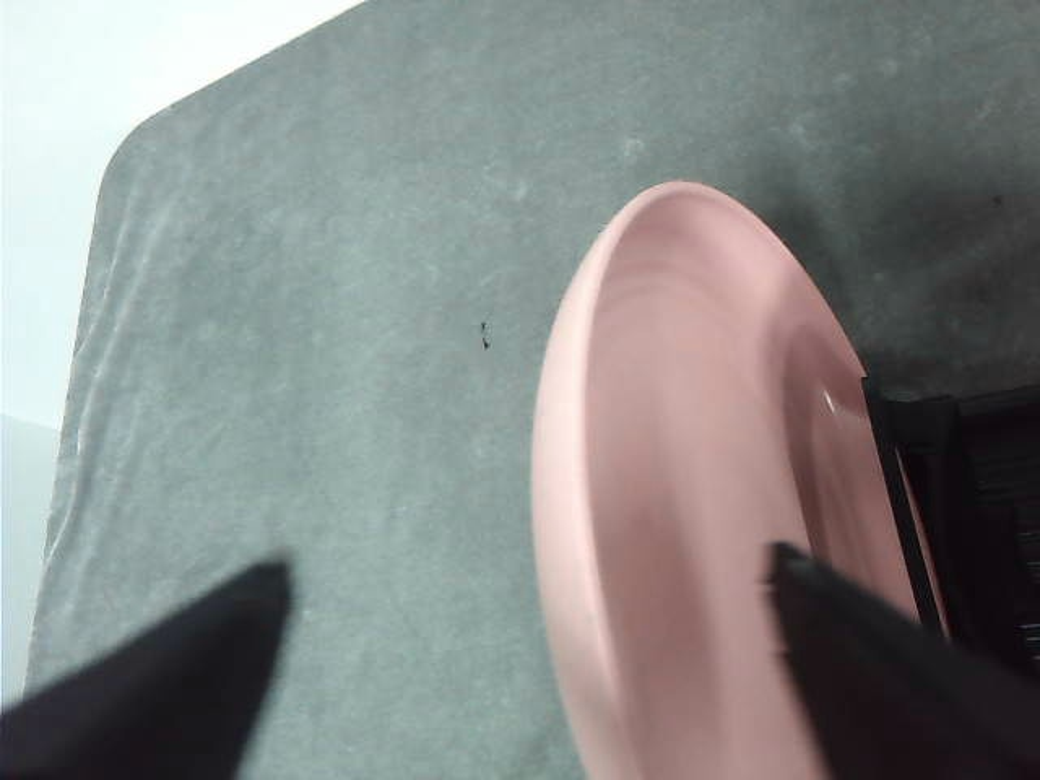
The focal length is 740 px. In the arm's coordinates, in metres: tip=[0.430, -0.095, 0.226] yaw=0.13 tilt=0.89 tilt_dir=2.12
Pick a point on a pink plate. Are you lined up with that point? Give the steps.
Pink plate: pixel (702, 429)
Spot straight below the gripper: (538, 567)
Error right in the image ≈ 0.013 m
Error up in the image ≈ 0.047 m
Image right, in the arm's axes = (cos(yaw), sin(yaw)) = (cos(0.13), sin(0.13)) = (0.992, 0.130)
Image up, in the arm's axes = (-sin(yaw), cos(yaw)) = (-0.130, 0.992)
Move = error right × image right + error up × image up = 0.013 × (0.992, 0.130) + 0.047 × (-0.130, 0.992) = (0.007, 0.048) m
New position = tip + move = (0.430, -0.095) + (0.007, 0.048) = (0.437, -0.047) m
Length of the move = √(0.007² + 0.048²) = 0.049 m
Lined up (within 0.02 m)? 0.049 ≥ 0.02, so no
